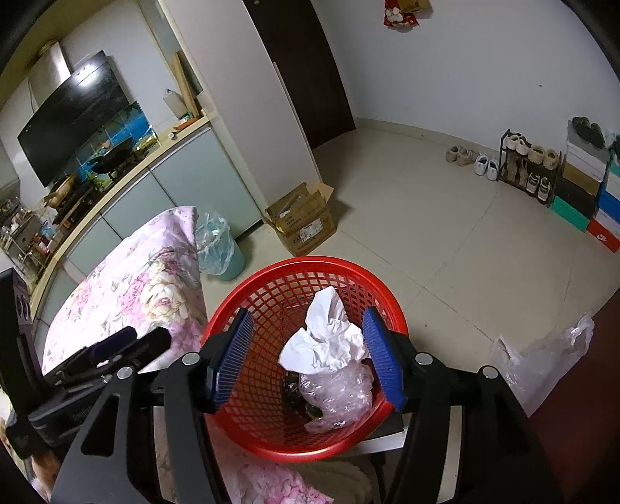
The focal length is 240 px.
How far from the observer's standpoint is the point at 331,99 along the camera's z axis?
6.160 ft

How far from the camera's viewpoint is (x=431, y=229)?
41.19 inches

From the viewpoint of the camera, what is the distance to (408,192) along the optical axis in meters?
1.266

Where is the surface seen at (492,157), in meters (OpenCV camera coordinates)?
(1.217, -0.641, 1.119)

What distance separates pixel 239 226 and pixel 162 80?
3.952 ft

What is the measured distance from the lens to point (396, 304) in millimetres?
191

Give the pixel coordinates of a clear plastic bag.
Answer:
(337, 392)

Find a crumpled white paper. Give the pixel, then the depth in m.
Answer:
(329, 341), 0.243 m

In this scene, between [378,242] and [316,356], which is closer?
[316,356]

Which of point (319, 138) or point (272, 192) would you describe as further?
point (319, 138)

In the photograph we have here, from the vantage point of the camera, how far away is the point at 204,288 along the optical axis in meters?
1.252

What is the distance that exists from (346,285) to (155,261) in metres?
0.319

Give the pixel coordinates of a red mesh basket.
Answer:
(264, 438)

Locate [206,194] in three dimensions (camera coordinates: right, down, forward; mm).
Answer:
(-550, -327, 1185)

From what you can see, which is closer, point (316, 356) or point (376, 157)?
point (316, 356)

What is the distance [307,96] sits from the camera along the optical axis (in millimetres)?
1755

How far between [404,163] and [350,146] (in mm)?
584

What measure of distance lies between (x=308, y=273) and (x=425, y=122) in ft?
6.251

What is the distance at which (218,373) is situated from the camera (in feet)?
0.241

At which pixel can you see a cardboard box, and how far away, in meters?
(302, 225), 1.109 meters

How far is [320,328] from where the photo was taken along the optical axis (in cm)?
25.9

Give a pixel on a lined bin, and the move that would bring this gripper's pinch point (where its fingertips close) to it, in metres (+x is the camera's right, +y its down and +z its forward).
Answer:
(217, 248), offset (-0.444, -0.068, 0.985)
